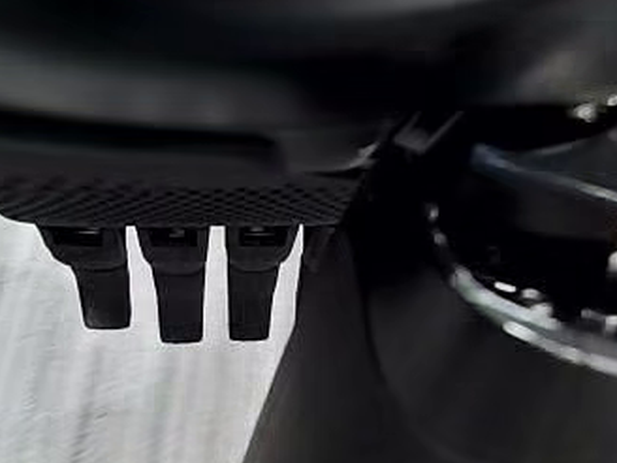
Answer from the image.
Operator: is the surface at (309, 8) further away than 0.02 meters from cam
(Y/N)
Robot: Y.
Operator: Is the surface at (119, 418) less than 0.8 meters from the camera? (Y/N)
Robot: Y.
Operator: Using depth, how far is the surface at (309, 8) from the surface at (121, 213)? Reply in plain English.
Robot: Straight-line distance, the surface at (309, 8) to the surface at (121, 213): 0.043 meters.
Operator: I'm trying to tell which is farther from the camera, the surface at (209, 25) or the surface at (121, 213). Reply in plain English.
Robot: For the surface at (209, 25) versus the surface at (121, 213), the deeper object is the surface at (121, 213).
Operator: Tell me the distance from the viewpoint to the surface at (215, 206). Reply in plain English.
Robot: In this image, the depth of the surface at (215, 206) is roughly 0.070 meters.
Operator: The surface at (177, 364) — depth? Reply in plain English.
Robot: From the lens, the surface at (177, 364) is about 0.615 meters away.
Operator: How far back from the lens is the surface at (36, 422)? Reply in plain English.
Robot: Relative to the camera, the surface at (36, 422) sits at a depth of 0.549 meters.
